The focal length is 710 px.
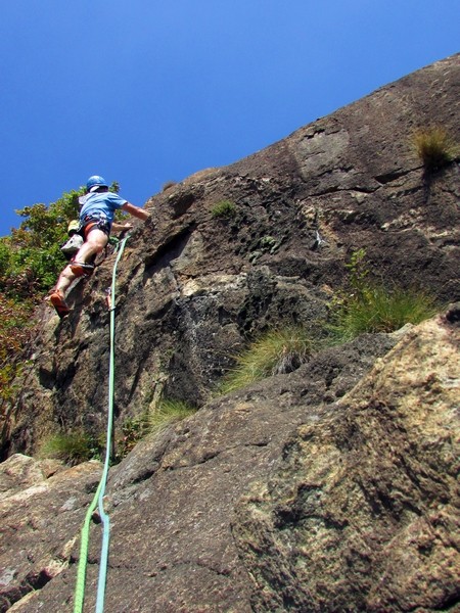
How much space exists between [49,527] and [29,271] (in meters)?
9.14

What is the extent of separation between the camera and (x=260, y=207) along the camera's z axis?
290 inches

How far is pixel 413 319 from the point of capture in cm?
541

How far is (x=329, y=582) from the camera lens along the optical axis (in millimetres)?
2957

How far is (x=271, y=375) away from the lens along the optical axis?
5629mm

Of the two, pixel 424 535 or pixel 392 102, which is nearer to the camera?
pixel 424 535

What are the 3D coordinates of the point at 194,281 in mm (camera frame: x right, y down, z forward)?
(-355, -252, 7176)

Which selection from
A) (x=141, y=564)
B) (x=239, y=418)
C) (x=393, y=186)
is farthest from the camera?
(x=393, y=186)

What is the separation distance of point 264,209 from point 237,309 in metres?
1.26

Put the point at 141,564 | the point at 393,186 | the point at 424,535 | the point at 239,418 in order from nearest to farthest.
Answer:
the point at 424,535 → the point at 141,564 → the point at 239,418 → the point at 393,186

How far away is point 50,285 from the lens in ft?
44.1

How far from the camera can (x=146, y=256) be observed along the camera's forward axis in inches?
309

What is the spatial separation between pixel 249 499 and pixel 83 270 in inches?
214

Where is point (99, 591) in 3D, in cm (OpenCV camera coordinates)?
(-69, 152, 380)

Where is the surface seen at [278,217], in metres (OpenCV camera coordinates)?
(0.49, -0.90, 7.18)

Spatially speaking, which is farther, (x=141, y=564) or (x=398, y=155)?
(x=398, y=155)

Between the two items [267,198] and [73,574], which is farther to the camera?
[267,198]

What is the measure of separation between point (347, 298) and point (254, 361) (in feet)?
3.20

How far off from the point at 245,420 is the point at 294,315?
5.45ft

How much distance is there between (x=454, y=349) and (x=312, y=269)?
11.3 ft

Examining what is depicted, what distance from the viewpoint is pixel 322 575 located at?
9.83ft

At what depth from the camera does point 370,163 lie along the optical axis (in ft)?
22.5

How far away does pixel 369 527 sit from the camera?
2980 millimetres
